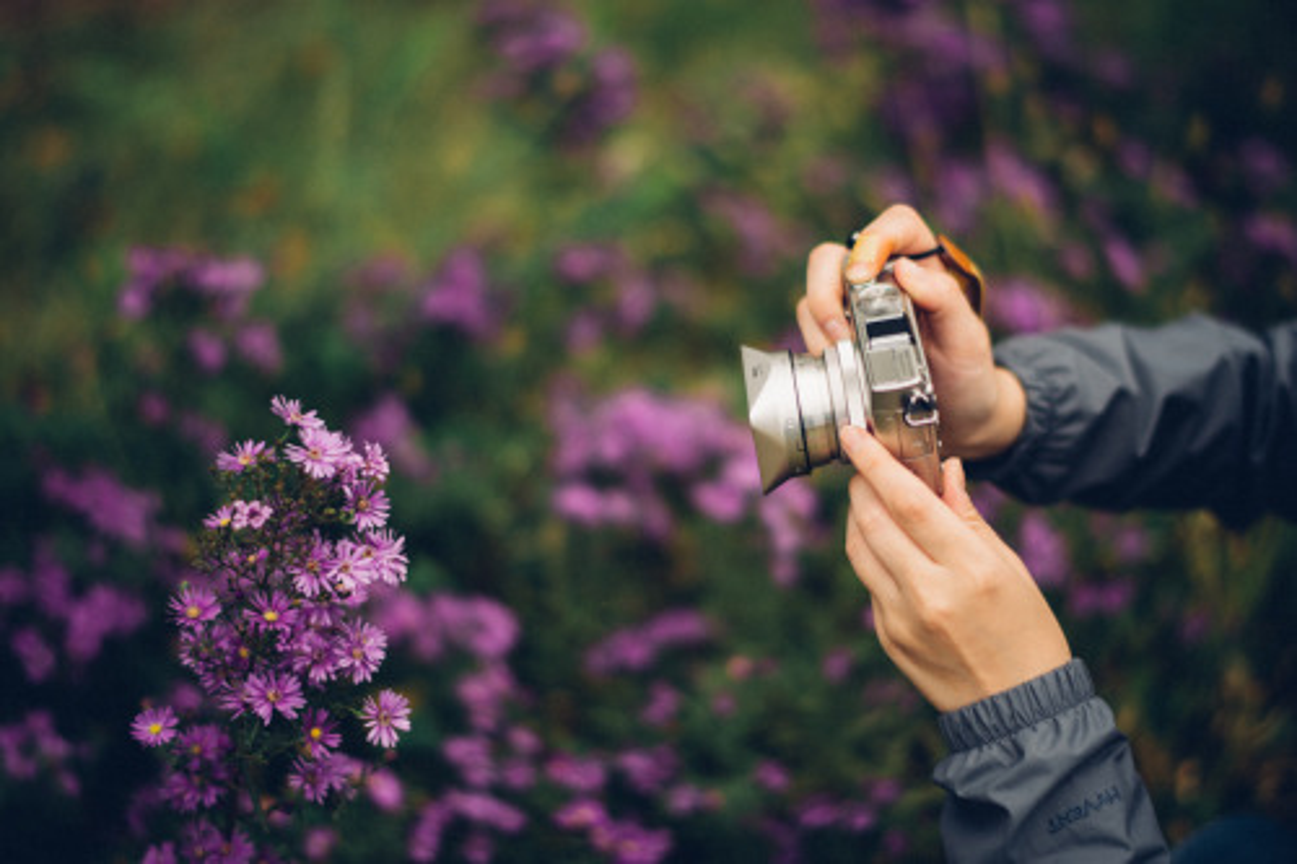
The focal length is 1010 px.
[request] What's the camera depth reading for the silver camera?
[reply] Roughly 0.635 m.
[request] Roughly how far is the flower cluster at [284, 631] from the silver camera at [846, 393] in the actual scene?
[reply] Roughly 0.360 m.
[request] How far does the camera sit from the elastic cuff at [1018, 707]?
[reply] Roughly 0.569 m.
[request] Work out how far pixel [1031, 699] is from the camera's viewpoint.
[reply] Roughly 0.570 m.
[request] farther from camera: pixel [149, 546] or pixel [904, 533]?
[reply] Pixel [149, 546].
